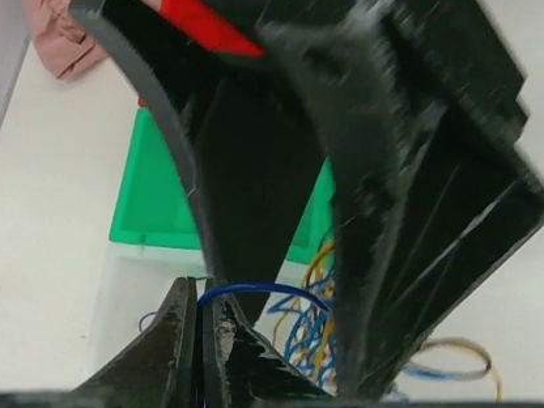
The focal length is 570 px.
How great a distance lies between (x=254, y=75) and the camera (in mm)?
163

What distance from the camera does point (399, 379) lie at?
0.409 meters

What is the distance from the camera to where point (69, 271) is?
55.9 cm

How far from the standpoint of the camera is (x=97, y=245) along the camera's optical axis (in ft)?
1.821

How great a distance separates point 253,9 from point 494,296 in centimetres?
33.8

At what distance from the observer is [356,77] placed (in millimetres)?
99

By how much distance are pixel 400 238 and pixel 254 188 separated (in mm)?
54

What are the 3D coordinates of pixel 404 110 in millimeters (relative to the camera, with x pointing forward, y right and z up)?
(109, 24, 17)

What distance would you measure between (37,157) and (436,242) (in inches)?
22.68

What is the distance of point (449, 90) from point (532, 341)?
1.073 ft

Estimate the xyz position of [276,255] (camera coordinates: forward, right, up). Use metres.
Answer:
(0.193, 0.001, -0.018)

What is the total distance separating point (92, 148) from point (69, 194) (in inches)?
2.17

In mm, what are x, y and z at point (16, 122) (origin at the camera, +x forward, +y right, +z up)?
(666, -314, 101)

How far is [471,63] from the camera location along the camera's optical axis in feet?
0.374

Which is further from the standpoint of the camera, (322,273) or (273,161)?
(322,273)

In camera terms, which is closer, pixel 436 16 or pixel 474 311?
pixel 436 16

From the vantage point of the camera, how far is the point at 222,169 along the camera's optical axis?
0.545 feet

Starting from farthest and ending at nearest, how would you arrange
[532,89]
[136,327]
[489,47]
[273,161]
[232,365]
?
[136,327] > [532,89] > [273,161] > [489,47] > [232,365]

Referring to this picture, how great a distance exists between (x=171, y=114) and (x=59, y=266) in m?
0.467

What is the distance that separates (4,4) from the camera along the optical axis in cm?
69.2

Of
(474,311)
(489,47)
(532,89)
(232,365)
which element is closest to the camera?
(232,365)

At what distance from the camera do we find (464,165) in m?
0.145

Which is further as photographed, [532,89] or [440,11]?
[532,89]
